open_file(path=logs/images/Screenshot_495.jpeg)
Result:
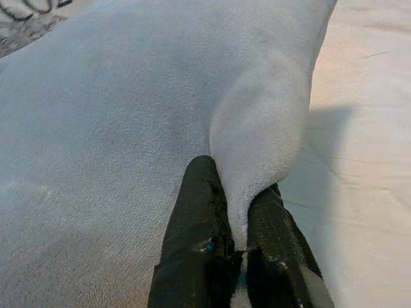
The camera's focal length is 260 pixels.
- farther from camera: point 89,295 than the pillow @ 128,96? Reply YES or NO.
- NO
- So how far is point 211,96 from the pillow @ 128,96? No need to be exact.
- 4 centimeters
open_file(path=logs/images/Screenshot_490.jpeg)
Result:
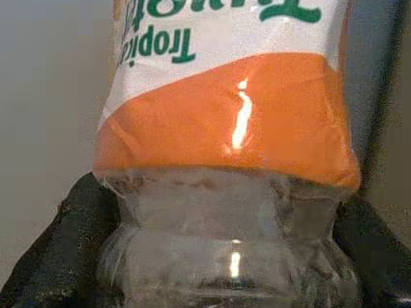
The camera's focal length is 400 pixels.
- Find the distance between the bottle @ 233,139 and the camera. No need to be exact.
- 6 centimeters
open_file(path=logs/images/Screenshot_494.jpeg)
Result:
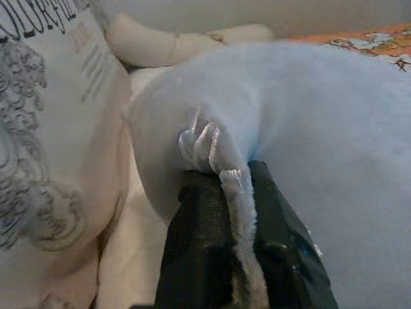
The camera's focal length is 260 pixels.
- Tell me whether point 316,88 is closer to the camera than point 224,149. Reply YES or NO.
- NO
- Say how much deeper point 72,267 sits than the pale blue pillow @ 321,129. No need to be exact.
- 16 centimeters
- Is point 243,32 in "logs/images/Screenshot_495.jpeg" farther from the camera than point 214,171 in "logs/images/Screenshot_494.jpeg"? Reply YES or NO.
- YES
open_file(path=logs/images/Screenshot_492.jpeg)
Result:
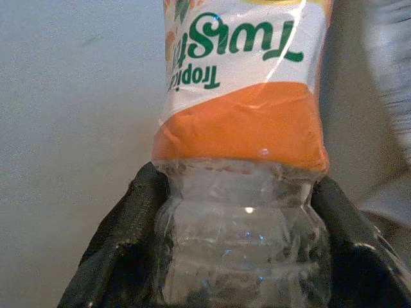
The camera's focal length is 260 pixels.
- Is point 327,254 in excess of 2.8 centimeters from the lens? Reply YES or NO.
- YES
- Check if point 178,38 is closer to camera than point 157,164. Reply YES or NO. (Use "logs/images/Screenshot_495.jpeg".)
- NO
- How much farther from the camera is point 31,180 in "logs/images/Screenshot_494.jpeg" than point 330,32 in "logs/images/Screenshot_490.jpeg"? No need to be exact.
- 18 centimeters
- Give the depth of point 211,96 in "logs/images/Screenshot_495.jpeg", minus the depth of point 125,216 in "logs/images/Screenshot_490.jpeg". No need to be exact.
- 4 centimeters
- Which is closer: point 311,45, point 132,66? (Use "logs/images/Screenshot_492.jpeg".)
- Point 311,45
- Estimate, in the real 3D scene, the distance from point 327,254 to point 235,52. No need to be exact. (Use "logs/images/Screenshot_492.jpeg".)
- 5 centimeters
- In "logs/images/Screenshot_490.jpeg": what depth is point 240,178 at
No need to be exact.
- 6 centimeters
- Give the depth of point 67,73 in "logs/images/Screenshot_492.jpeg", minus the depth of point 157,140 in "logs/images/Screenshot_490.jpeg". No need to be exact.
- 27 centimeters
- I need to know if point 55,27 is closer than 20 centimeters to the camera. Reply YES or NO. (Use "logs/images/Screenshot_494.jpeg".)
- NO
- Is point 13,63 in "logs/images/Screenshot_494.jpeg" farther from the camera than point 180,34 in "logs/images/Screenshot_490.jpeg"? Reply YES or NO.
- YES
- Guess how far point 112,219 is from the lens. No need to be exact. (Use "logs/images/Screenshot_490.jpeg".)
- 7 centimeters
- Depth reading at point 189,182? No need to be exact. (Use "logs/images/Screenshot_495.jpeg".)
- 8 centimeters
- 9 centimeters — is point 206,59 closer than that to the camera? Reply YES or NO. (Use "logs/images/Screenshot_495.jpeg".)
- NO
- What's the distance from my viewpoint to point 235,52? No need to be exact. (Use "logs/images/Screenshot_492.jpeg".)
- 6 centimeters
